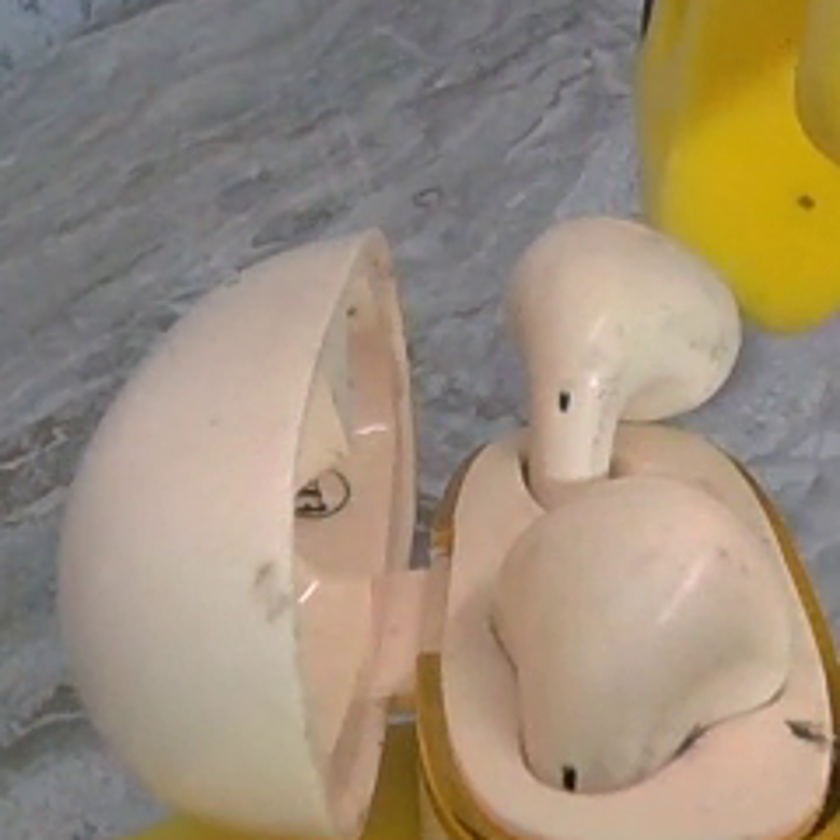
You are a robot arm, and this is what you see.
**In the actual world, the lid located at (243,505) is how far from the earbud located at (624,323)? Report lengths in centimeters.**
2.8 centimetres.

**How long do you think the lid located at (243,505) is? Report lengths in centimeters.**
3.0 centimetres.

